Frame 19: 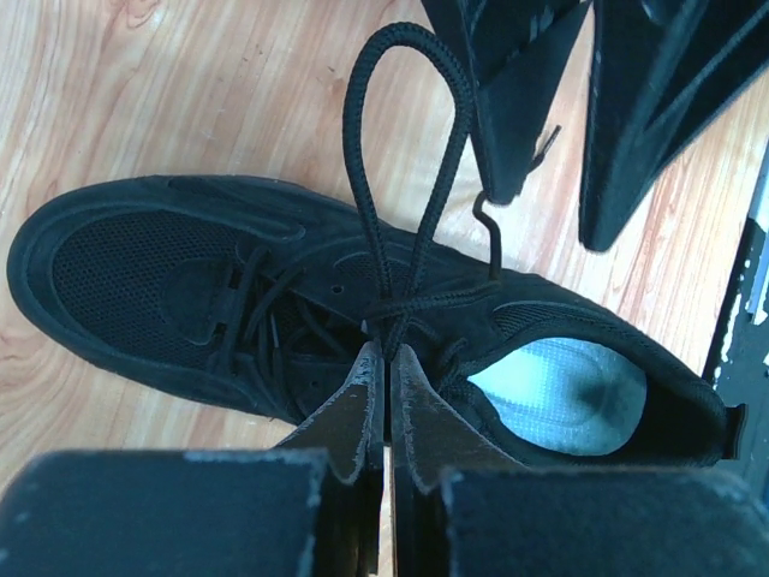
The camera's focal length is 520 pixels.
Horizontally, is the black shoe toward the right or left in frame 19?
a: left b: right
a

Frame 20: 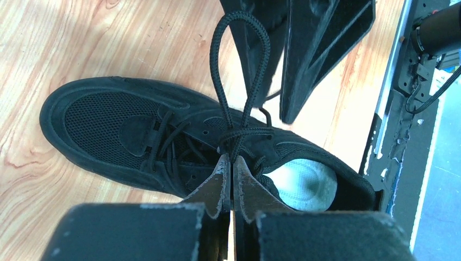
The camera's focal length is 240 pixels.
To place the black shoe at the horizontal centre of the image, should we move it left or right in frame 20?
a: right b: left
a

